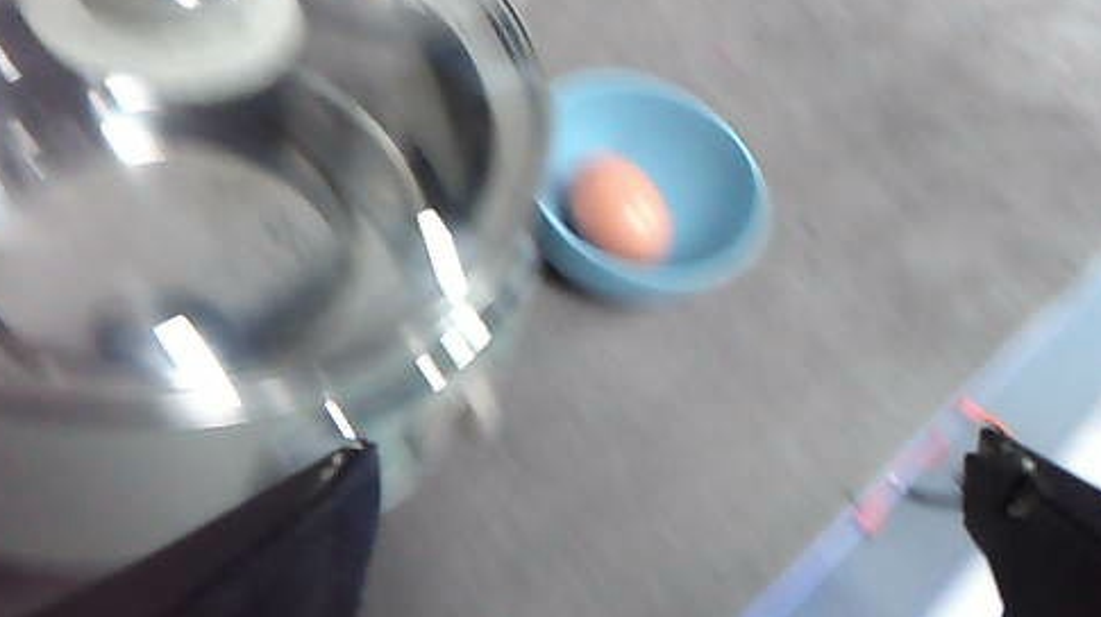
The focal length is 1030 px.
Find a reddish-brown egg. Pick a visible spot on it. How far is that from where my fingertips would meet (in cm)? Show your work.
Where the fingertips would meet: at (674, 468), depth ≈ 13.3 cm
Reddish-brown egg: at (620, 205), depth ≈ 47.9 cm
Forward = object depth − fingertip depth = 47.9 − 13.3 = 34.6 cm
Right of the fingertips ≈ -2.5 cm
Down from the fingertips ≈ -5.3 cm
Total distance = √(forward² + right² + down²) = √(34.6² + (-2.5)² + (-5.3)²) = 35.1 cm
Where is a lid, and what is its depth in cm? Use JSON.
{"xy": [182, 146], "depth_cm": 41.1}
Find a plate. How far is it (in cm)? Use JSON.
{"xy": [695, 182], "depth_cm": 51.5}
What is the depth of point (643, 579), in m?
0.418
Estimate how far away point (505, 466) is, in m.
0.424
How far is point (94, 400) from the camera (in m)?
0.252
